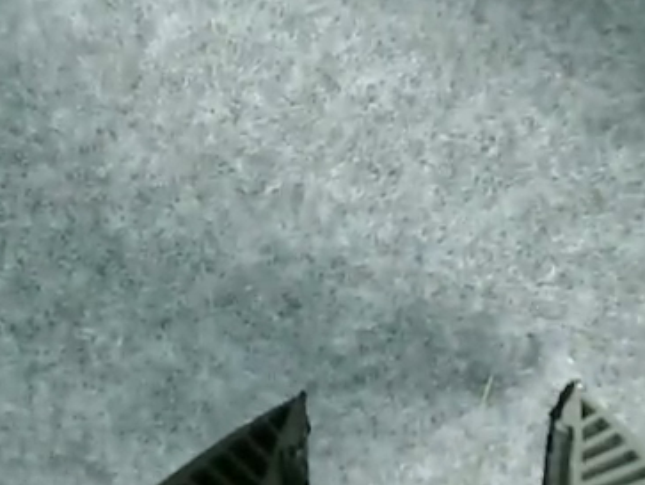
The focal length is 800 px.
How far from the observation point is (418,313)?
0.450 ft

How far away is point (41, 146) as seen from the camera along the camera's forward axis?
0.504 feet

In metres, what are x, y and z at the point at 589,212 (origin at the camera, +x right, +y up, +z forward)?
(0.045, 0.005, 0.134)

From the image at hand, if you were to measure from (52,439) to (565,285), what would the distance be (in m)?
0.097

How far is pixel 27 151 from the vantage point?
0.506ft

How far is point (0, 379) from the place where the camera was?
0.152 meters

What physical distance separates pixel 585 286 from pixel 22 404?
10.4 centimetres

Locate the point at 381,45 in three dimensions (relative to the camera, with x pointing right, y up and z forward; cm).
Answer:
(1.0, 3.4, 14.3)

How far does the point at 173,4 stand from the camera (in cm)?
15.1

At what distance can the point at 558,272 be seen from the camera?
0.440 ft

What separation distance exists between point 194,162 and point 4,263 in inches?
1.63

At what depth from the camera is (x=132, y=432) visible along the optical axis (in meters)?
0.145

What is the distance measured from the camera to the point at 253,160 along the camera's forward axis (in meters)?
0.145

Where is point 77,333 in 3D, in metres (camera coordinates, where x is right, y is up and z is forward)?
(-0.045, -0.017, 0.150)

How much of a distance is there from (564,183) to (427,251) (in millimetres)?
26

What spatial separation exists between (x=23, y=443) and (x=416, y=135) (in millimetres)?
92

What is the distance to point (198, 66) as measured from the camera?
0.488ft

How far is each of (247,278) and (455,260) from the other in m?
0.037
